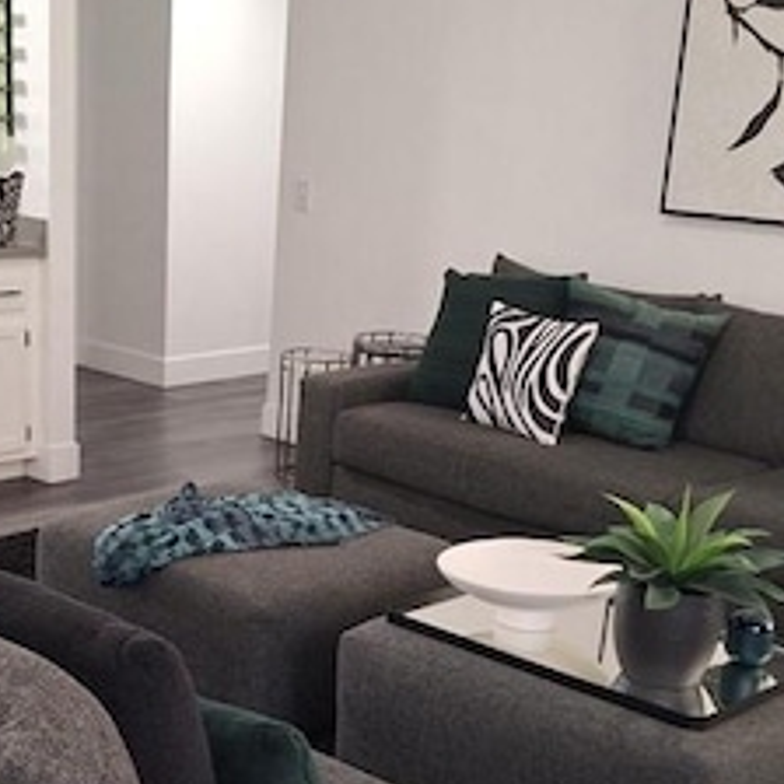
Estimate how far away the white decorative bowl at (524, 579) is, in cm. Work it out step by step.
Opposite edges: (436, 568), (612, 568)
True size ≈ 36.1 cm
Apparent size = 612 - 436 = 176 px
Focal length ≈ 1510 px
Depth = focal length × true size / apparent size = 1510 × 36.1 / 176 = 309.7 cm
